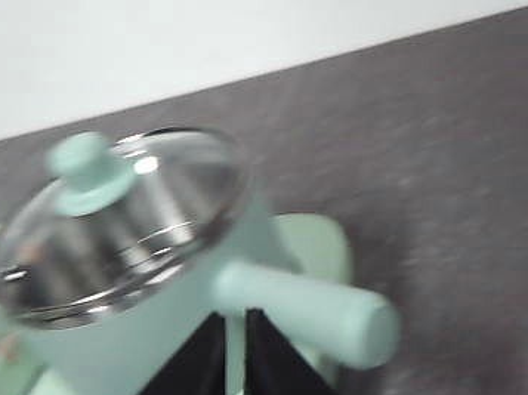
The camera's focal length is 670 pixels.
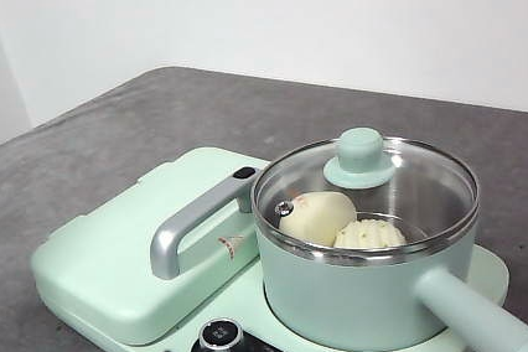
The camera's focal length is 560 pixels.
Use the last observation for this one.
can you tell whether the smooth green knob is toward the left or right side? Right
